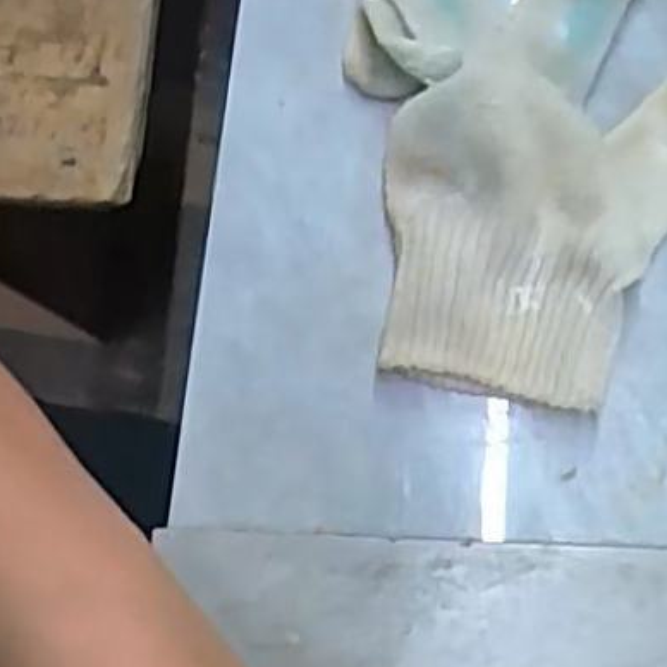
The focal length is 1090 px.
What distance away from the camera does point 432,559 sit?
30.6 cm

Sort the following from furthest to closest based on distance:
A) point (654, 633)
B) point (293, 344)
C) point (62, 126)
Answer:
point (62, 126) → point (293, 344) → point (654, 633)

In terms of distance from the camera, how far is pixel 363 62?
33.8 centimetres

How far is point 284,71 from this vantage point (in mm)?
358

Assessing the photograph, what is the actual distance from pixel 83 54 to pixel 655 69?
381 millimetres

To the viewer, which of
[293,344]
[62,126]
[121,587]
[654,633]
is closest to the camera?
[121,587]

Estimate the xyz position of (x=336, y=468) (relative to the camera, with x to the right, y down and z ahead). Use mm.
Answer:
(1, 40, 321)

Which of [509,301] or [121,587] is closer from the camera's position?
[121,587]

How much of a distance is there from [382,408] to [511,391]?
39 millimetres

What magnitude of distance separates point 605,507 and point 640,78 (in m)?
0.132

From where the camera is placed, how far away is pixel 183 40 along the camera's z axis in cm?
106.6

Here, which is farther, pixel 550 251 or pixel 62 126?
pixel 62 126

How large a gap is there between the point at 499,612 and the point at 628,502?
1.98 inches

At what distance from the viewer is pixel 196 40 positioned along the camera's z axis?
105.2cm

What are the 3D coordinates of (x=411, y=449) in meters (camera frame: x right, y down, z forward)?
(0.023, 0.034, 0.320)

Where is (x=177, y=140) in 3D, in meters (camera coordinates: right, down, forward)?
(-0.160, -0.199, 1.125)

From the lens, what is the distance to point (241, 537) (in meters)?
0.315

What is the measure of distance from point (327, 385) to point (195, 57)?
0.798 meters

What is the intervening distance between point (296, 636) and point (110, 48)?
40.8 cm

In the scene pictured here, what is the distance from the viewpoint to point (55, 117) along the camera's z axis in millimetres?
610

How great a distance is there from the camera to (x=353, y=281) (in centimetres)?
32.7

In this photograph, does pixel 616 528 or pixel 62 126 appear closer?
pixel 616 528

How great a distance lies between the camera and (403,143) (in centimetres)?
32.4
